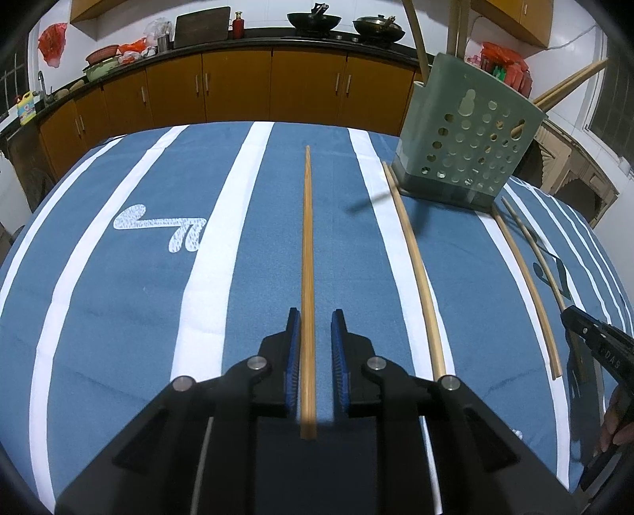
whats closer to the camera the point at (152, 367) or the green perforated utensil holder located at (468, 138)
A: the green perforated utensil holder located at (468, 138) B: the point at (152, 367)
B
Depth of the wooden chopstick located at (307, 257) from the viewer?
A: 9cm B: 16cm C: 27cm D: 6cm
B
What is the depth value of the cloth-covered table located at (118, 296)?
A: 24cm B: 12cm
B
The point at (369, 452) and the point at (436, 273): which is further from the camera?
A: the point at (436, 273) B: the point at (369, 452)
A
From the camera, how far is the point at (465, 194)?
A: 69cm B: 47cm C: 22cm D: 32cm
C
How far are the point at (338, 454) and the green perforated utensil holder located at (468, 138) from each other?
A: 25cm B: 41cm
A
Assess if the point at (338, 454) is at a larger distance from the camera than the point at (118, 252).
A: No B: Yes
A
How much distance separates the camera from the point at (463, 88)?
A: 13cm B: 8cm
A
